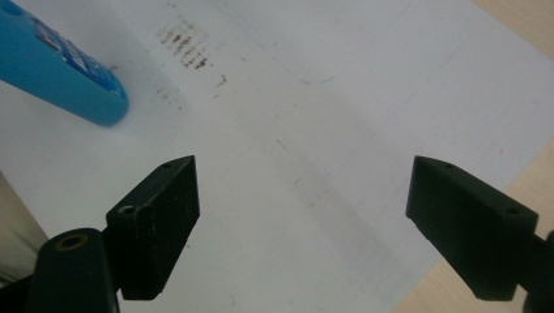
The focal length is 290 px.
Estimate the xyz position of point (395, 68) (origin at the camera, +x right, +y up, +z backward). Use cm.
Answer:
(12.7, 9.4, -30.3)

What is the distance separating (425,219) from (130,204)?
8.7 centimetres

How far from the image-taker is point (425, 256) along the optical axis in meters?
0.262

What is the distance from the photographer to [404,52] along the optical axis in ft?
1.004

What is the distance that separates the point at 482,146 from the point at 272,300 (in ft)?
0.834

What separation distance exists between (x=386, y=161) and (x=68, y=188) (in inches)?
12.98

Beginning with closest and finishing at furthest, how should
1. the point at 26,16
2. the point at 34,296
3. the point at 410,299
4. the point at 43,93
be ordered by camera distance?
the point at 34,296, the point at 26,16, the point at 43,93, the point at 410,299

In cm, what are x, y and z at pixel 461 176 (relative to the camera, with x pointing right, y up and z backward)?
(5.4, -0.6, -8.2)

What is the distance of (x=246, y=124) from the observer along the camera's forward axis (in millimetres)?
299

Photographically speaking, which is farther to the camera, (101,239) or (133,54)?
(133,54)

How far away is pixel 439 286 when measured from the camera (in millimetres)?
256

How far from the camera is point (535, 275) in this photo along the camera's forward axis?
62 millimetres

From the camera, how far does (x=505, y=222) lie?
6.4 cm

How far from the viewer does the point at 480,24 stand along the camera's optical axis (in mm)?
308

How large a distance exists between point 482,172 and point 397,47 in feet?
0.509

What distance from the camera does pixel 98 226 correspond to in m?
0.286

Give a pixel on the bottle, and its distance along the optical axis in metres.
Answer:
(58, 72), 0.218 metres

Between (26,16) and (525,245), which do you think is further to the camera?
(26,16)
